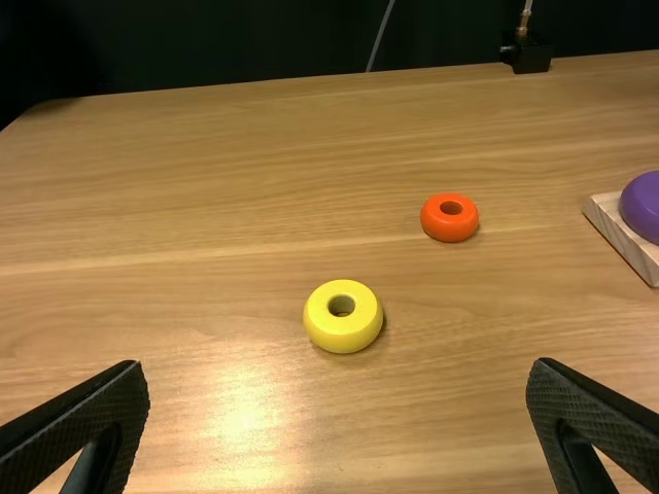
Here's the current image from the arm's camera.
Which sits closer to the camera, the spot at pixel (632,151) or the spot at pixel (475,292), in this frame? Answer in a sentence.
Of the two, the spot at pixel (632,151) and the spot at pixel (475,292), the one nearest the camera is the spot at pixel (475,292).
Tell me which of the spot at pixel (505,129) and the spot at pixel (595,393) sits nearer to the lens. Answer in a sentence.
Between the spot at pixel (505,129) and the spot at pixel (595,393), the one that comes first in depth is the spot at pixel (595,393).
Find the real distance, not the image one, between the spot at pixel (62,130) and the spot at pixel (632,151). A rough figure will do. Answer in a sentence.
The direct distance between the spot at pixel (62,130) and the spot at pixel (632,151) works out to 25 inches.
At what distance from the camera does the spot at pixel (62,130) appear? A rough figure will do. Answer in a sentence.
The spot at pixel (62,130) sits 19 inches from the camera.
Please report the distance between the lens and the spot at pixel (439,473). A rough figure will do. Answer in a sentence.
The camera is separated from the spot at pixel (439,473) by 7 inches.
From the camera, how far is the spot at pixel (20,98)? A rough figure will do. Answer in a sentence.
Measured from the camera, the spot at pixel (20,98) is 22 inches away.
